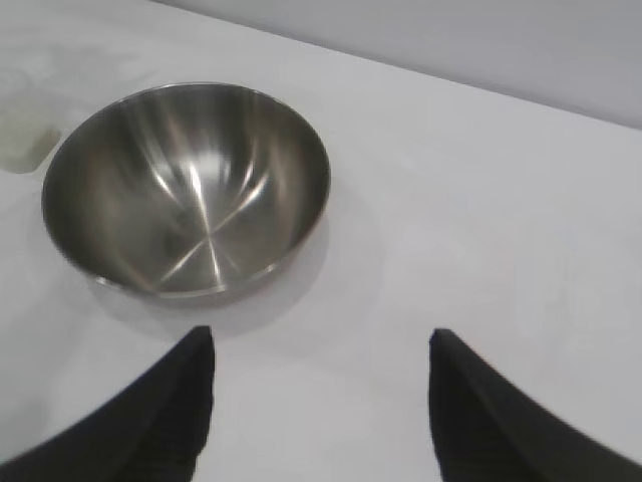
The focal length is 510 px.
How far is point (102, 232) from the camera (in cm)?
32.8
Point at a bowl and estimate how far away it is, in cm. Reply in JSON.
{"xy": [188, 188], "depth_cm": 37.4}
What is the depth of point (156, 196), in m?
0.36
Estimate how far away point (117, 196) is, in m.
0.35
